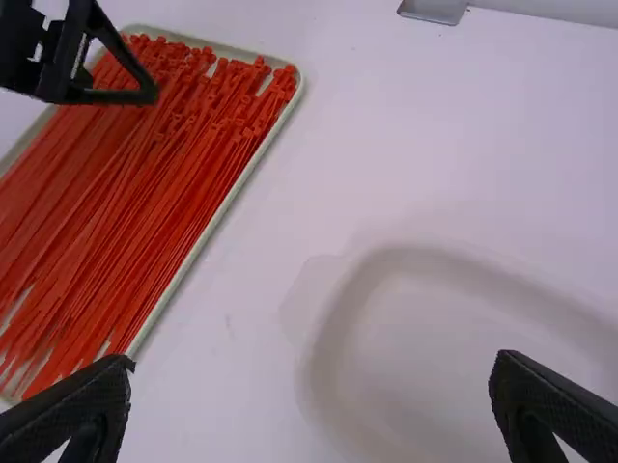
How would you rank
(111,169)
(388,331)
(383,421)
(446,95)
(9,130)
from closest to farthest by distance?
1. (383,421)
2. (388,331)
3. (446,95)
4. (111,169)
5. (9,130)

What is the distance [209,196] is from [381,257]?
0.158 meters

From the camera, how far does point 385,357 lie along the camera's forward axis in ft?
0.843

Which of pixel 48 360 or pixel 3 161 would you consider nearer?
pixel 48 360

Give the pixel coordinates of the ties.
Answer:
(146, 203)

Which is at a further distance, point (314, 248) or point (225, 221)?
point (225, 221)

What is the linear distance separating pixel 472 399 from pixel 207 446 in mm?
178

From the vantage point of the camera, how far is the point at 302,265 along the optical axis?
29.6 cm

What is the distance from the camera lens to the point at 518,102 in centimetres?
32.2

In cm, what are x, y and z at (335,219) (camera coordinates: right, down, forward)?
(2.0, -1.3, 30.7)

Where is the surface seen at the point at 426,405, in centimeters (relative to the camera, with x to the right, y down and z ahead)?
(7.4, 10.9, 24.1)

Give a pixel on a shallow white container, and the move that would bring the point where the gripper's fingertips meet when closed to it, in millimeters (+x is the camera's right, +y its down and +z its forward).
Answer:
(455,358), offset (95, 46, 153)

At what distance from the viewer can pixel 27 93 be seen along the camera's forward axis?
0.219 meters

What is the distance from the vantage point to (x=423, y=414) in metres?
0.239

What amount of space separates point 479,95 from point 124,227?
333mm

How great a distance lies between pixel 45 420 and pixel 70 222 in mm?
332

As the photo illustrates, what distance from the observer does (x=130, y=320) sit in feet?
0.959

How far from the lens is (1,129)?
1.389 feet

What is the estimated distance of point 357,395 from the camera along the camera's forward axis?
0.251 meters
